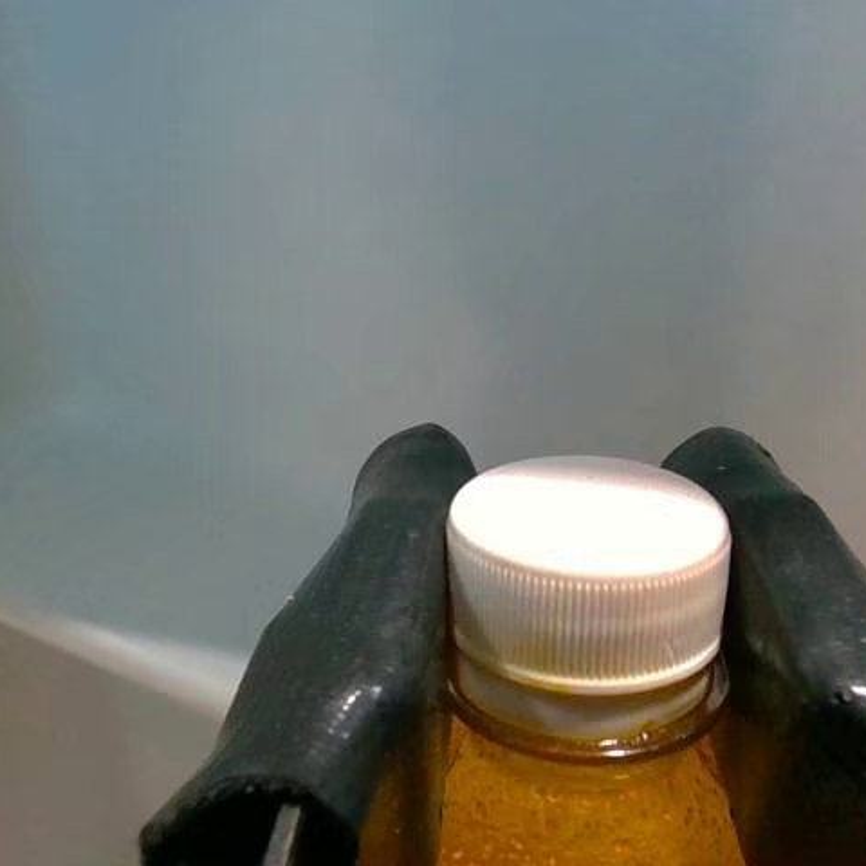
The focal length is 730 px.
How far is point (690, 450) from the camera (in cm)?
9.2
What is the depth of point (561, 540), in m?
0.065
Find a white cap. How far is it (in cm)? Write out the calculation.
Pixel: (589, 560)
Endpoints: (451, 595), (724, 595)
Apparent size = 724 - 451 = 273 px
True size ≈ 2.4 cm
Depth = focal length × true size / apparent size = 730 × 2.4 / 273 = 6.4 cm
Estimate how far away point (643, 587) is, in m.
0.060
